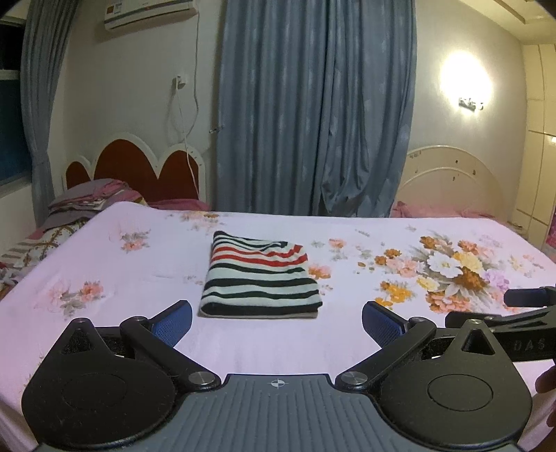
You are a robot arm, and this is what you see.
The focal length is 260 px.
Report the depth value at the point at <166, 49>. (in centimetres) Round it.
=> 150 centimetres
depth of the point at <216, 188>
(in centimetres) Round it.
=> 193 centimetres
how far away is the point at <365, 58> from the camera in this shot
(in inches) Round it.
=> 59 inches
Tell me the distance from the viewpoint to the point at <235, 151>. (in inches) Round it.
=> 71 inches
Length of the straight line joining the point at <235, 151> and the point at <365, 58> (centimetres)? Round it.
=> 123 centimetres
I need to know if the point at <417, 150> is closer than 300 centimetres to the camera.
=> yes
